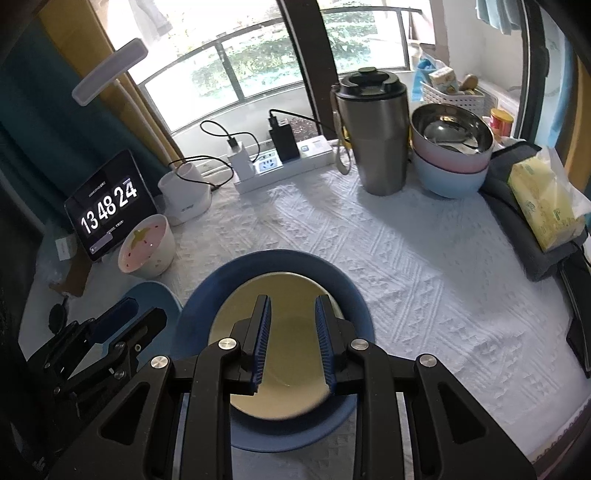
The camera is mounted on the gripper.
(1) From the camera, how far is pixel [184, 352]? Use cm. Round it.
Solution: The camera is 17 centimetres from pixel [184, 352].
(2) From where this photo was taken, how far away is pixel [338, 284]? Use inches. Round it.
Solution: It's about 7 inches away.
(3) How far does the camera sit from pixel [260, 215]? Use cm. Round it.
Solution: Close to 35 centimetres.
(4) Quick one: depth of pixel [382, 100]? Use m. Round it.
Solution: Somewhere near 0.19 metres.
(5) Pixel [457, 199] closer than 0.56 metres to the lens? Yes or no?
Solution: Yes
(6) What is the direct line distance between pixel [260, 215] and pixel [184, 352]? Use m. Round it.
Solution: Around 0.24 metres.
